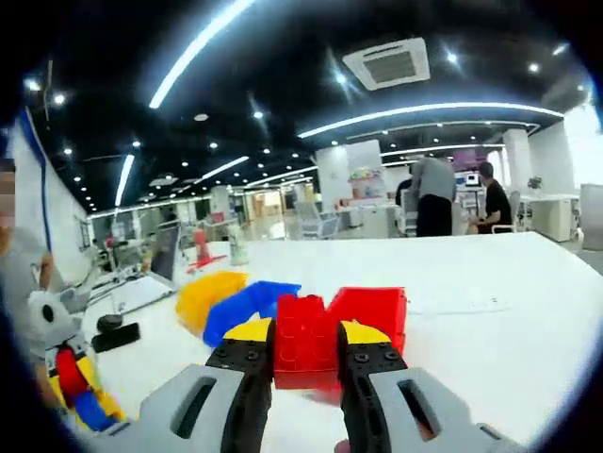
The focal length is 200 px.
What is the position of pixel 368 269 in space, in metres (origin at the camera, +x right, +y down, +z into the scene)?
(0.195, 0.127, 0.582)

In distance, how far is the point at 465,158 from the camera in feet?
6.875

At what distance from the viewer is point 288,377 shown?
73 millimetres

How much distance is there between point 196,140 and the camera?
3.332m

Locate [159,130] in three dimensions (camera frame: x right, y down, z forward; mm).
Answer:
(-2576, -1721, 2504)

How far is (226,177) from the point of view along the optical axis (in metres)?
5.183

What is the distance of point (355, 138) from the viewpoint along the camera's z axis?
4.597 metres

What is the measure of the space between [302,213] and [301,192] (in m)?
2.186

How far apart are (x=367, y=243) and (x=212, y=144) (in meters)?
4.169

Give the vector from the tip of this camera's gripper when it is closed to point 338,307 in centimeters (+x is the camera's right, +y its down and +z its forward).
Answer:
(4.0, 6.7, 16.1)

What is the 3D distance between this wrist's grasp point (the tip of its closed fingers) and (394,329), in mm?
134

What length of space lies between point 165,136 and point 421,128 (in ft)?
18.588

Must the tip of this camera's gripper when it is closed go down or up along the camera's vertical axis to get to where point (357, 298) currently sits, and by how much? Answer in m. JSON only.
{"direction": "down", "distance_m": 0.063}

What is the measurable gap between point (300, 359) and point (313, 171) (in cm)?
521.4

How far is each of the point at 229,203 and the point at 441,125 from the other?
5880 millimetres

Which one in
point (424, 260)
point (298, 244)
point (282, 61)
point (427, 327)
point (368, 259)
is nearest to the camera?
point (427, 327)

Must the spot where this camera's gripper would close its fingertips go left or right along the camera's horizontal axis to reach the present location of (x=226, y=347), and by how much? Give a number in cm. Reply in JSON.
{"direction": "left", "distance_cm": 4.4}

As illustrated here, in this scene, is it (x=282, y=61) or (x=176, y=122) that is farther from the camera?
(x=176, y=122)

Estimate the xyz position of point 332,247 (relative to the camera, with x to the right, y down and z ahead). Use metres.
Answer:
(0.123, 0.090, 0.905)

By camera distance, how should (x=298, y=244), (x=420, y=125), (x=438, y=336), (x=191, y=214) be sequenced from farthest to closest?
(x=191, y=214) → (x=420, y=125) → (x=298, y=244) → (x=438, y=336)

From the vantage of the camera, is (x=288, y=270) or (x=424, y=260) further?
(x=288, y=270)

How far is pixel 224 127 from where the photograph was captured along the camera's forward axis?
322.4 centimetres

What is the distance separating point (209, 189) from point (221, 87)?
359.6 centimetres

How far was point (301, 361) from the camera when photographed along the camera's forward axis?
0.258 ft

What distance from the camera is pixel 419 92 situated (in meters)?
2.318

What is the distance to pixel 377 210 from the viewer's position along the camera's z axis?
9.942 feet
